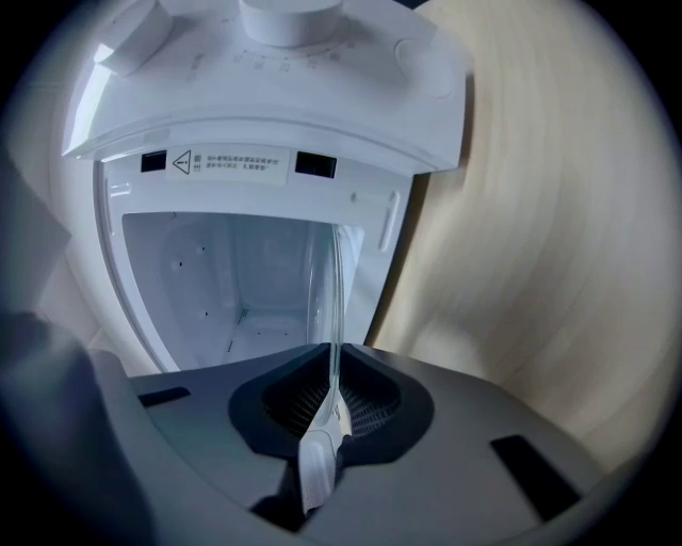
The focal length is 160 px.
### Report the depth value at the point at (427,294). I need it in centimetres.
approx. 11.4 centimetres

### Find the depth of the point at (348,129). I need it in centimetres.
approx. 6.2 centimetres

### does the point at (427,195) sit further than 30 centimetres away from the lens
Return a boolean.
false

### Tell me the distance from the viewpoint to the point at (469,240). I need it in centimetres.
approx. 8.2 centimetres

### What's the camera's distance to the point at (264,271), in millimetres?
approx. 362 millimetres

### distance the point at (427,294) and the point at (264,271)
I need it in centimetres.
approx. 35.1 centimetres

